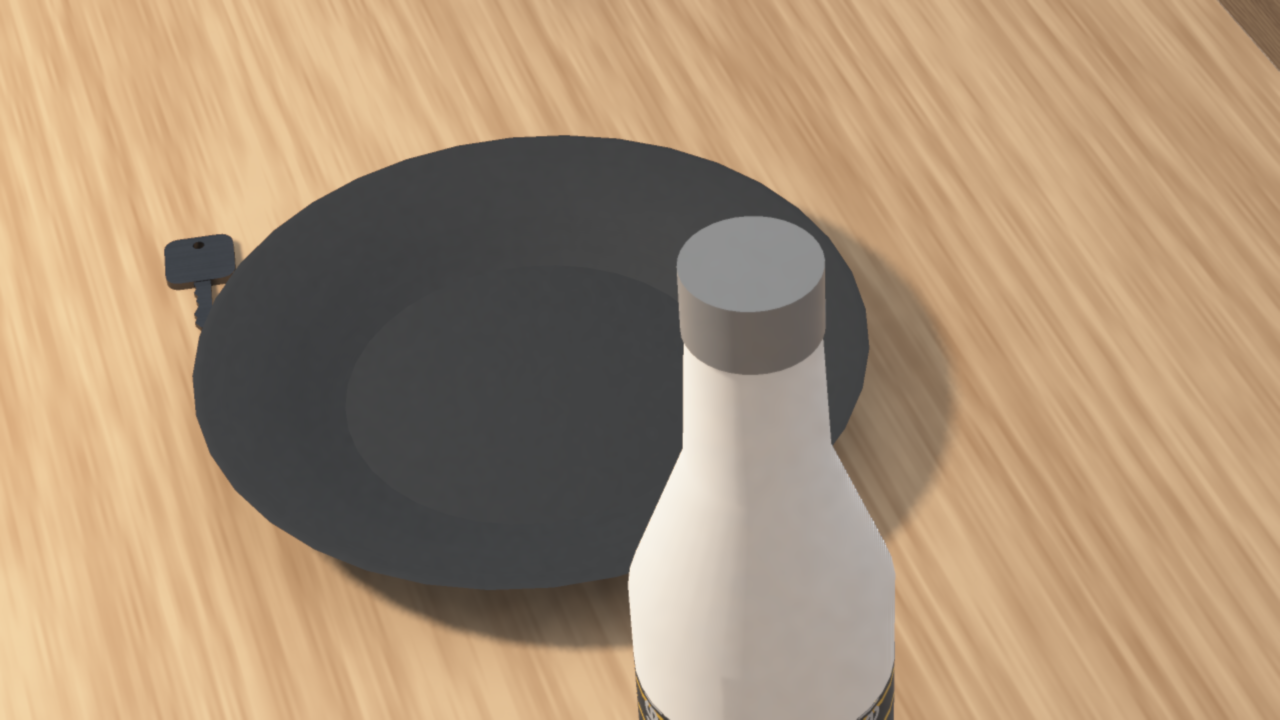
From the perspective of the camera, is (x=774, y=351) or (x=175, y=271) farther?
(x=175, y=271)

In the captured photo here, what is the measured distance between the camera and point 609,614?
0.813 meters

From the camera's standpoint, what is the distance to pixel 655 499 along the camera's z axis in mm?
838

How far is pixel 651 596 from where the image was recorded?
61.8cm

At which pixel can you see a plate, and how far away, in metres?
(481, 358), 0.892 metres

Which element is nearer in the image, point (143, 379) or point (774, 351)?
point (774, 351)

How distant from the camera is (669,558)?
610mm

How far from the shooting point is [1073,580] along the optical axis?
2.668 feet

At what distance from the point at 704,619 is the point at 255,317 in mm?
322

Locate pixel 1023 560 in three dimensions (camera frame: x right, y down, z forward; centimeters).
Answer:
(11.2, 5.9, 82.0)

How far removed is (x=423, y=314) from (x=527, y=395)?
0.054 metres

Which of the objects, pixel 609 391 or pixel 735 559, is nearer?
pixel 735 559

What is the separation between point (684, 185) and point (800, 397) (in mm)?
356

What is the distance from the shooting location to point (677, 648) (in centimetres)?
61.4

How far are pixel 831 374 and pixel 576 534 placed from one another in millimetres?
95

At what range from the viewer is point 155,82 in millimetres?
1019

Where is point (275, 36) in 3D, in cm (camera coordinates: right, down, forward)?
(-13.4, -11.9, 103.6)

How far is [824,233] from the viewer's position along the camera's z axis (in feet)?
2.948
